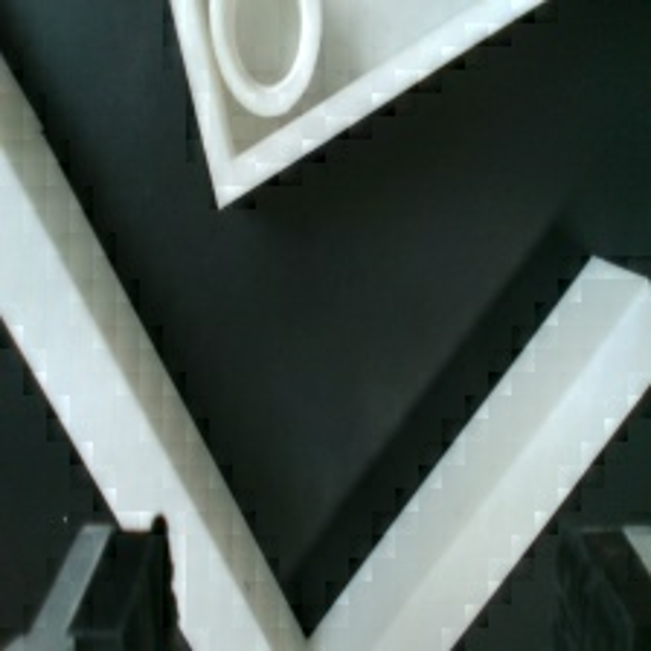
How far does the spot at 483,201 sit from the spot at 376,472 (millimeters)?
75mm.

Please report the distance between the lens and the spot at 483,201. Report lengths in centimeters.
18.1cm.

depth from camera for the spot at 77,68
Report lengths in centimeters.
15.6cm.

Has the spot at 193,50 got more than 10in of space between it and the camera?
No.

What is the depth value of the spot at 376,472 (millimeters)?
190mm.

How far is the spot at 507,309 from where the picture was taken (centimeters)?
18.8cm.

